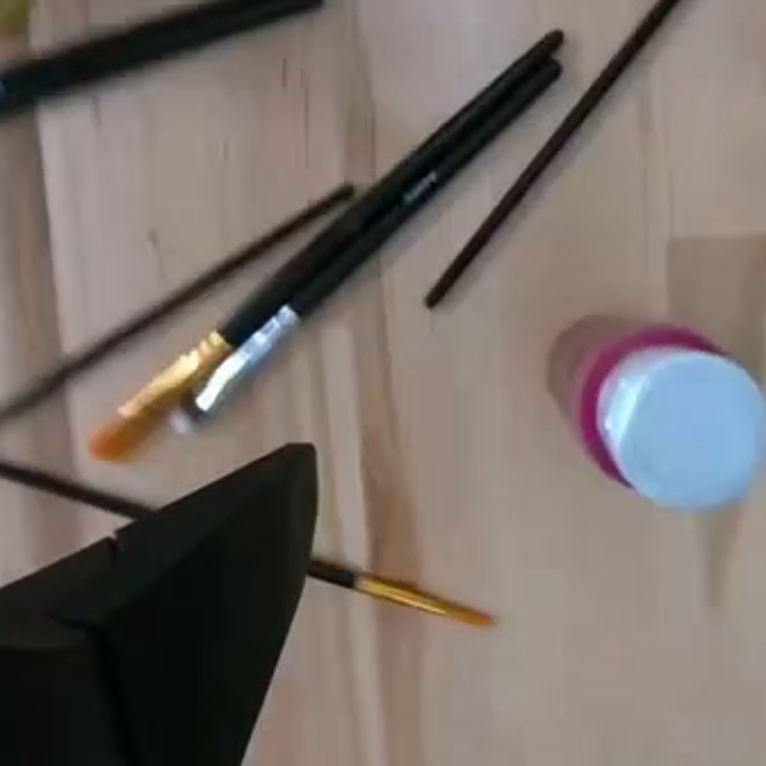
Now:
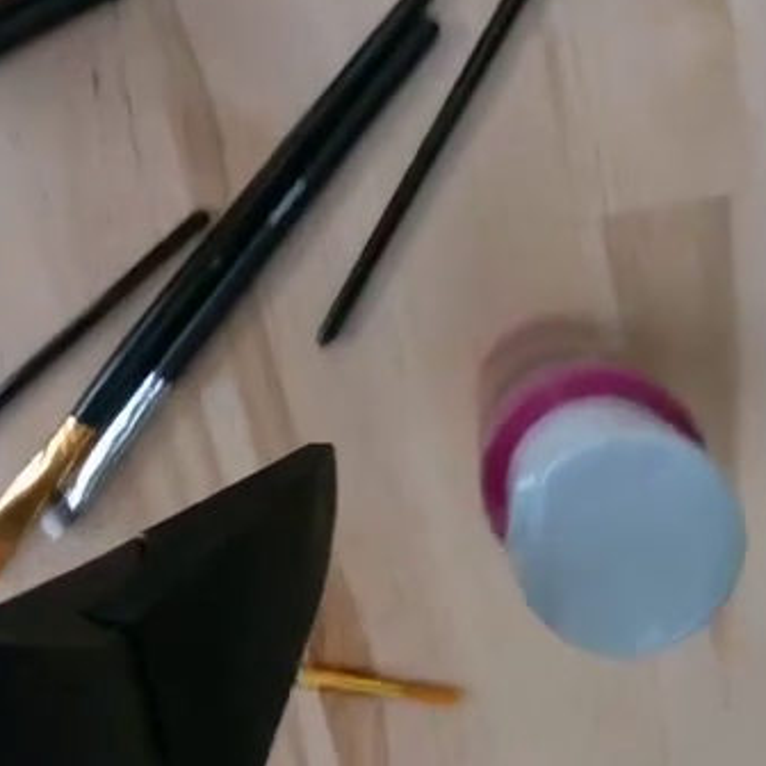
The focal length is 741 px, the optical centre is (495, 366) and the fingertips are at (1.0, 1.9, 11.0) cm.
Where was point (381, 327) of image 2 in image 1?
[478, 300]
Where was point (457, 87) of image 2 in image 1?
[569, 117]
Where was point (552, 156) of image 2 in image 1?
[635, 183]
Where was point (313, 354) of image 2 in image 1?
[419, 313]
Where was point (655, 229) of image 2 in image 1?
[708, 256]
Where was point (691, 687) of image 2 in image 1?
[689, 637]
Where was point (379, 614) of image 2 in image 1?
[434, 533]
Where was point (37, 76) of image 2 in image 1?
[240, 62]
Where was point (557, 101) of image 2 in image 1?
[645, 140]
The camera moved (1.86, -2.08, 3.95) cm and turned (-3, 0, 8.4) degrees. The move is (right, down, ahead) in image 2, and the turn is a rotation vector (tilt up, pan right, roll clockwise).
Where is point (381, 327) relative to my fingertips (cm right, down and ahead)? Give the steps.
Match in image 1: (478, 300)
Lens distortion: small
With the camera's turn undone = (478, 300) rotated by (3, 0, -8.4) degrees = (466, 264)
Disparity in x = 466 − 381 = 85 px
Pixels from centre = 466 − 495 = -29 px
Depth = (focal length × move right − pixels from centre × move ahead) ÷ disparity = (741 × 1.86 − (-29) × 3.95) ÷ 85 = (1378.26 − (-114.55)) ÷ 85 = 1492.81 ÷ 85 = 17.6 cm
Right of the camera = (x − centre x) × depth ÷ focal length = (381 − 495) × 17.6 ÷ 741 = -2.7 cm
Down from the camera = (y − centre y) × depth ÷ focal length = (327 − 366) × 17.6 ÷ 741 = -0.9 cm
From the fingertips = (right, down, depth) − fingertips = (-2.7, -0.9, 17.6) − (1.0, 1.9, 11.0) = (-3.7, -2.8, 6.6) cm
Between the fingers? no
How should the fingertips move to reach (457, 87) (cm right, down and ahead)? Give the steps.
Match in image 1: (569, 117)
Lens distortion: small
With the camera's turn undone = (569, 117) rotated by (3, 0, -8.4) degrees = (530, 65)
Disparity in x = 530 − 457 = 73 px
Pixels from centre = 530 − 495 = 35 px
Depth = (focal length × move right − pixels from centre × move ahead) ÷ disparity = (741 × 1.86 − 35 × 3.95) ÷ 73 = (1378.26 − 138.25) ÷ 73 = 1240.01 ÷ 73 = 17.0 cm
Right of the camera = (x − centre x) × depth ÷ focal length = (457 − 495) × 17.0 ÷ 741 = -0.9 cm
Down from the camera = (y − centre y) × depth ÷ focal length = (87 − 366) × 17.0 ÷ 741 = -6.4 cm
From the fingertips = (right, down, depth) − fingertips = (-0.9, -6.4, 17.0) − (1.0, 1.9, 11.0) = (-1.9, -8.3, 6.0) cm
Between the fingers? no
